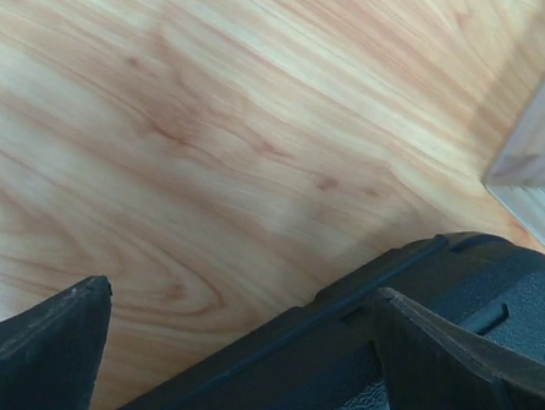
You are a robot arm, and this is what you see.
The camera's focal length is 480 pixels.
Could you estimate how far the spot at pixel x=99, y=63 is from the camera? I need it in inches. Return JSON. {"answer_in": 6.6}
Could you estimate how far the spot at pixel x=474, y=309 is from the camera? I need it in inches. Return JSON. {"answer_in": 6.6}
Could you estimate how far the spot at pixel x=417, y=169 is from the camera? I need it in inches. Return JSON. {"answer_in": 8.7}
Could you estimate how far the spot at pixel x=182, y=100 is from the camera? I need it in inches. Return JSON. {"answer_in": 7.1}
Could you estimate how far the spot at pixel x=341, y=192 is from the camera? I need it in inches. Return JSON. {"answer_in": 8.2}
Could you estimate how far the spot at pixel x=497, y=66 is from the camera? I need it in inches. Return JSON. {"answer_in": 9.3}
